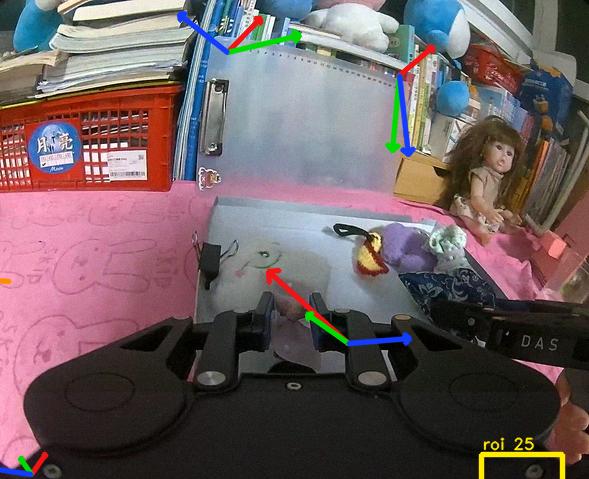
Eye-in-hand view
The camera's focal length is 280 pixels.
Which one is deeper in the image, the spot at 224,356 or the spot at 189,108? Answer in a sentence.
The spot at 189,108 is further.

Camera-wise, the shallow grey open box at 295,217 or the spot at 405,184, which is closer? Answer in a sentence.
I'd say the shallow grey open box at 295,217.

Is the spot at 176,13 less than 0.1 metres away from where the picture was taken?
nope

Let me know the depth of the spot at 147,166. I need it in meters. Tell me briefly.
Estimated at 0.327 metres.

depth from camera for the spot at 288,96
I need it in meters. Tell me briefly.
About 0.345 metres.

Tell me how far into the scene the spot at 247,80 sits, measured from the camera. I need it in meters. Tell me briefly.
0.315 metres or so.

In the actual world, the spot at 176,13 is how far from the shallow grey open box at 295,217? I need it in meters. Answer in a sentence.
They're about 0.296 metres apart.

